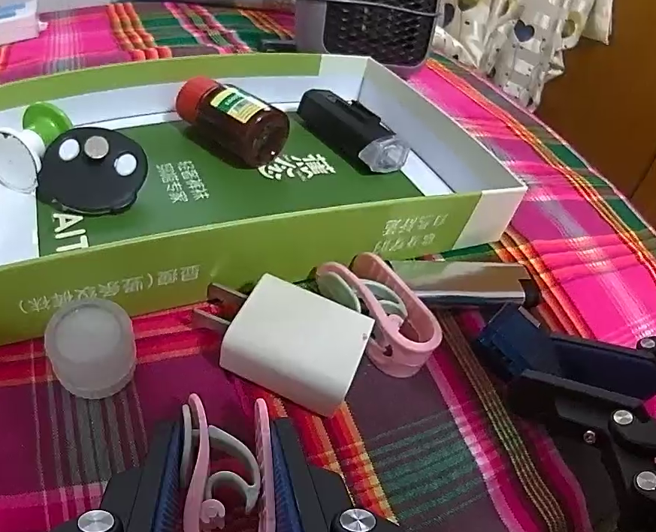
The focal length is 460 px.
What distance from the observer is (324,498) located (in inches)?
3.23

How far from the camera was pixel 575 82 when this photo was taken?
0.920 m

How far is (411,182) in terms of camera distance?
247 mm

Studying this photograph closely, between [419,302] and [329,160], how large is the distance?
4.33 inches

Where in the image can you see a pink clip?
(229, 524)

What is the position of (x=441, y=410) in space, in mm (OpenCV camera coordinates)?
(41, 48, 152)

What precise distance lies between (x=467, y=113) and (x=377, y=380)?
280 millimetres

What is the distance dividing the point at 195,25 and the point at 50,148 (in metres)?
0.294

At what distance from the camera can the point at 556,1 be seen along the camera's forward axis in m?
0.770

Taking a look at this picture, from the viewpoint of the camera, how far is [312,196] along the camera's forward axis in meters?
0.215

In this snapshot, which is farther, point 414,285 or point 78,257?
point 414,285

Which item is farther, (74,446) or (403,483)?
(403,483)

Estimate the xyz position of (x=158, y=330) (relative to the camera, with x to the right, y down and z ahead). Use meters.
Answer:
(-0.056, 0.021, 0.145)

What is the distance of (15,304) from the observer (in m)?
0.114

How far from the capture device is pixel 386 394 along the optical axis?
0.496ft

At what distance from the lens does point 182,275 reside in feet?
0.464

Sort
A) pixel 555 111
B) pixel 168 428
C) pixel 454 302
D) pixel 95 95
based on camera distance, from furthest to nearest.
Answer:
pixel 555 111, pixel 95 95, pixel 454 302, pixel 168 428

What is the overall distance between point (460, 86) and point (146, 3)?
349mm
